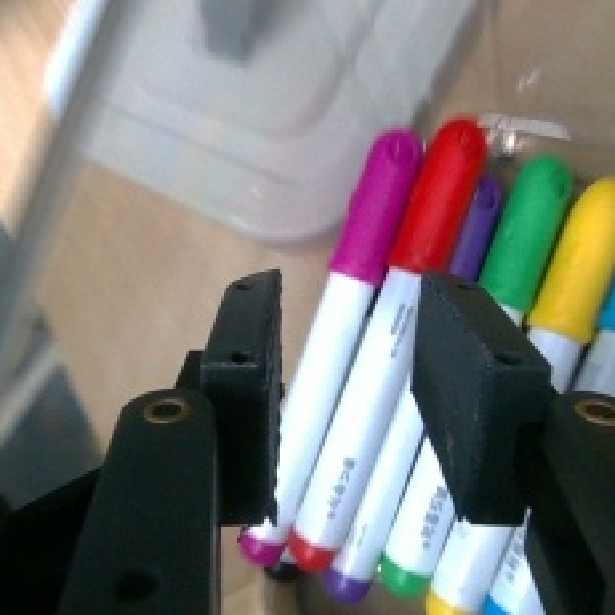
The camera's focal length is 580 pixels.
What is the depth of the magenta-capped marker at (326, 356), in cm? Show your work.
Physical span ≈ 13.9 cm
Edges: (258, 563), (402, 131)
Span in the image = √((402 - 258)² + (563 - 131)²) = 455 px
Distance = focal length × physical span / span in the image = 580 × 13.9 / 455 = 17.7 cm
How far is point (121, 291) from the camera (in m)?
0.242
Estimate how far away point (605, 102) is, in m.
0.183
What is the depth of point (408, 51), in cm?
20.6
